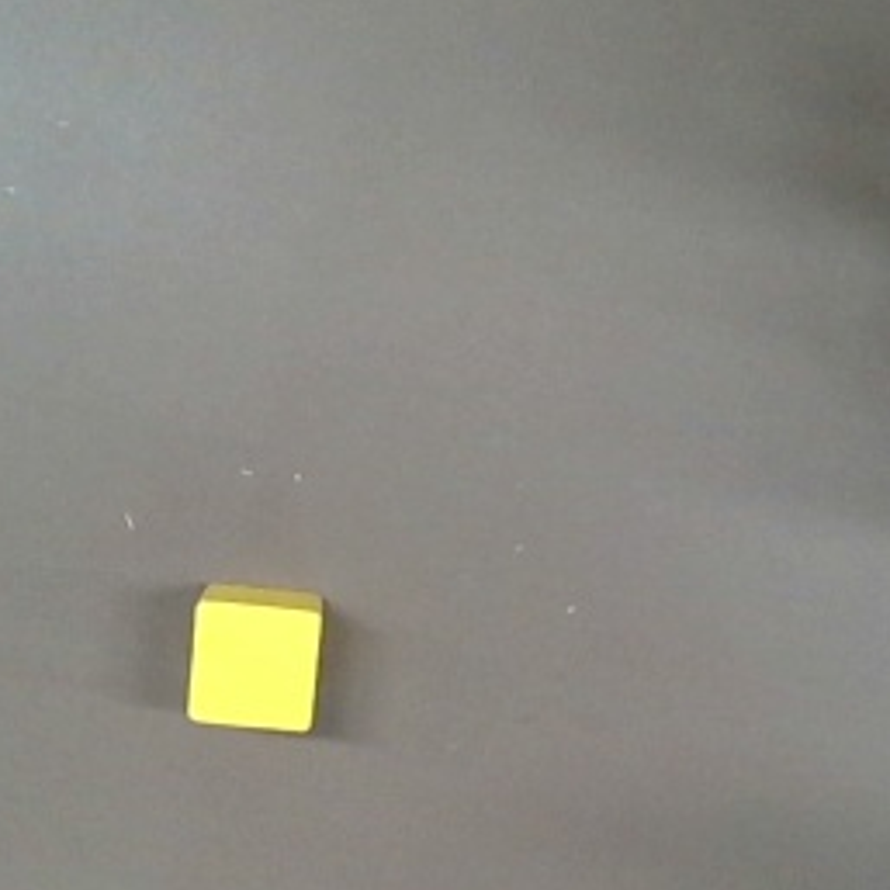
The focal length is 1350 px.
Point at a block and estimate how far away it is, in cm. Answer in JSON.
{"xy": [257, 638], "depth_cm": 53.2}
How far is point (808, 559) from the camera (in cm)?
58.3
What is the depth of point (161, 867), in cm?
59.6
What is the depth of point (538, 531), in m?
0.578
